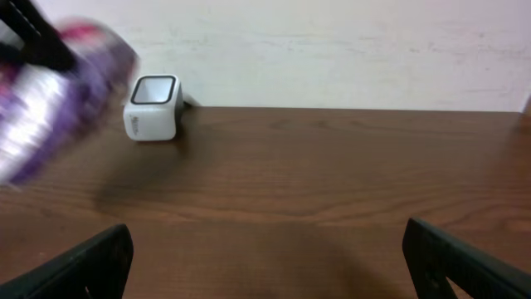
**Question:** Which way should I slide the picture under the crop box to centre the scanner, right or left?
**Answer:** right

**Question:** If the scanner were pushed directly toward the centre of the photo, which way would it move in the image, right or left?
**Answer:** right

